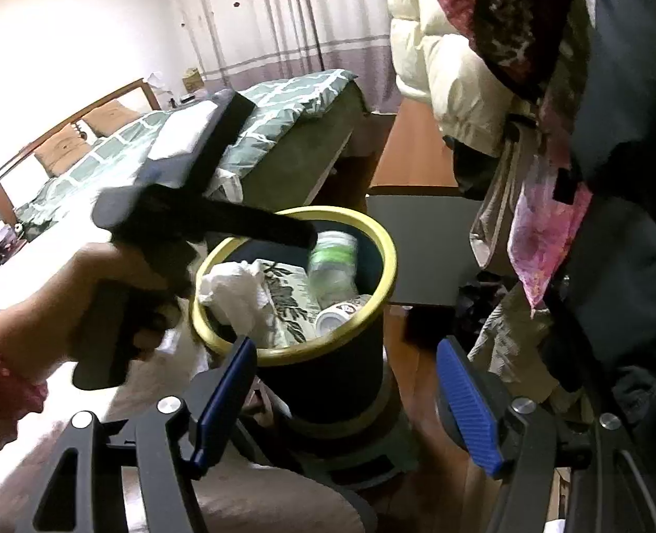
From the camera, the spot at pixel (343, 30) is more distant than the spot at pixel (373, 404) by 1901 millimetres.
The spot at pixel (365, 176) has a depth from the camera of 2057 millimetres.
The distance from the camera to the spot at pixel (506, 240) is 317 millimetres.
Going straight from the spot at pixel (236, 392) to the spot at pixel (225, 277) covers 253 millimetres.
Along the camera's viewing axis, the spot at pixel (236, 392) is 93 millimetres out.
Looking through the camera, the spot at pixel (225, 277) is about 331 millimetres away.
The spot at pixel (357, 44) appears at a camera distance of 2447 millimetres.
The distance separating the spot at pixel (373, 404) and the spot at pixel (365, 176) is roughly 1780 millimetres.
